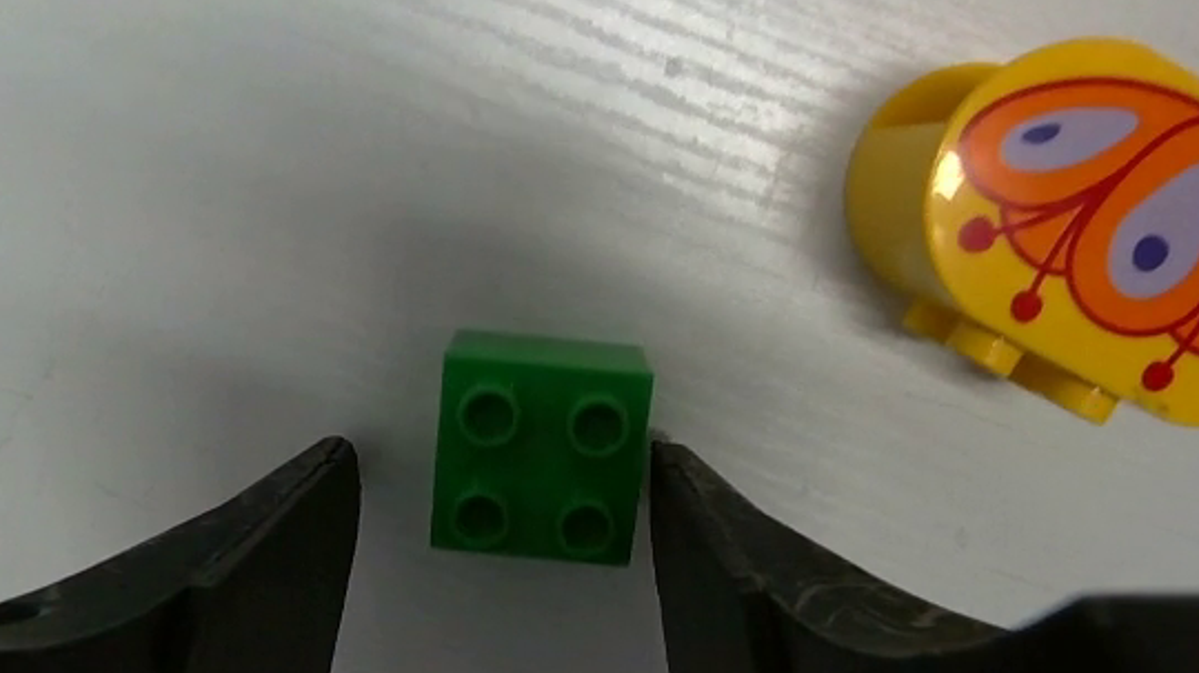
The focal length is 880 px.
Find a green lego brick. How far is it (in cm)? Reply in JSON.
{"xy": [540, 454], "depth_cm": 13.1}
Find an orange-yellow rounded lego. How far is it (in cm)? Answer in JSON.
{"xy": [1060, 201], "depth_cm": 10.9}
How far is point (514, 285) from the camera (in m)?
0.146
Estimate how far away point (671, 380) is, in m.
0.149
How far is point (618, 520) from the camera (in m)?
0.133
